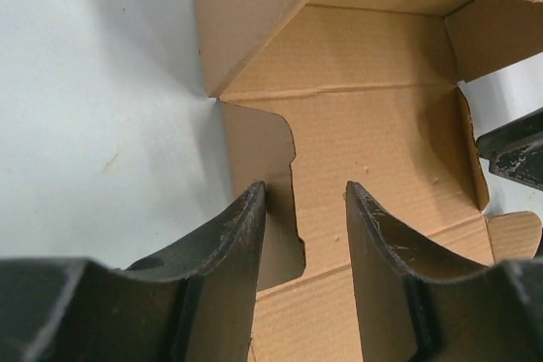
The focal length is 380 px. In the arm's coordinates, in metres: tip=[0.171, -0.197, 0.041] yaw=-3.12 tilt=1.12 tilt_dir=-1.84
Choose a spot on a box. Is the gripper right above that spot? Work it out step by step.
Box: at (347, 10)
Spot straight below the gripper: (266, 180)
Gap right in the picture: about 0.050 m
Gap up in the picture: about 0.099 m
Picture right, in the arm's axes = (cos(yaw), sin(yaw)) = (cos(-3.12), sin(-3.12)) = (-1.000, -0.022)
Picture up, in the arm's axes = (-sin(yaw), cos(yaw)) = (0.022, -1.000)
Move = gap right * picture right + gap up * picture up = 0.050 * (-1.000, -0.022) + 0.099 * (0.022, -1.000) = (-0.048, -0.100) m
Goal = tip + move = (0.171, -0.197) + (-0.048, -0.100) = (0.123, -0.297) m
Length of the move = sqrt((-0.048)^2 + (-0.100)^2) = 0.111 m
Lined up (within 0.02 m)? 0.111 >= 0.02, so no
